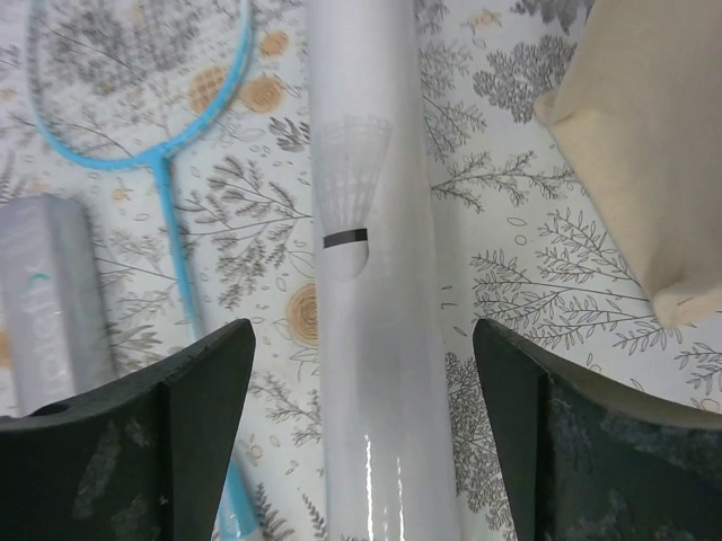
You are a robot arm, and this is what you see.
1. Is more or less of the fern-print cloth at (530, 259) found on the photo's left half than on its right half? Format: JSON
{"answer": "less"}
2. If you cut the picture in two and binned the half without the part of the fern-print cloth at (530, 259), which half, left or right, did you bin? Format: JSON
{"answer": "left"}
